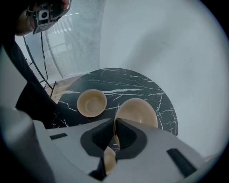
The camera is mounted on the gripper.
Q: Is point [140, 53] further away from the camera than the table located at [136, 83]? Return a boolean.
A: True
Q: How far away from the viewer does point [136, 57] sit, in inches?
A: 21.8 inches or so.
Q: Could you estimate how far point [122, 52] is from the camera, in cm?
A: 71.5 centimetres.
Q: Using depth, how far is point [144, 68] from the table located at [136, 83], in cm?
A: Approximately 28.6 centimetres.
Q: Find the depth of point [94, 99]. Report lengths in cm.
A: I'd estimate 23.8 centimetres.
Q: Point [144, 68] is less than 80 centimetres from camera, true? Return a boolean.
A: True
